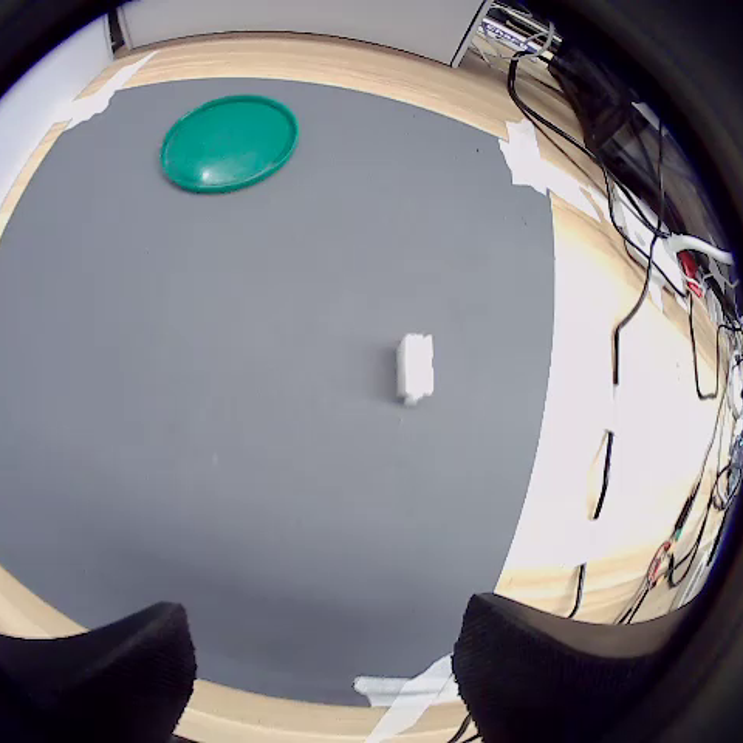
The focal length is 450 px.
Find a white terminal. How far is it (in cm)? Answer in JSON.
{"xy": [415, 370], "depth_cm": 19.0}
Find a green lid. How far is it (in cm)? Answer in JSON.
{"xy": [229, 143], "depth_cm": 21.6}
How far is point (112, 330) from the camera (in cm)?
20.4
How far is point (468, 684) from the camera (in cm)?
6.4
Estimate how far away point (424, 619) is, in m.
0.198
